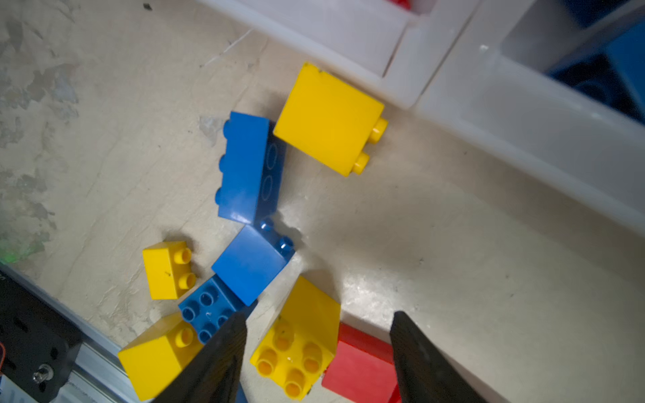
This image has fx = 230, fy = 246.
the square red lego seen at <361, 374> fingertip range = 2.4 in
Up/down (gripper camera) from the gripper axis to the small blue lego seen at <252, 163> = up
end effector approach offset of the small blue lego seen at <252, 163> = 1.6 in
the small blue lego seen at <252, 163> offset from gripper (L/R) = 1.2 in to the left
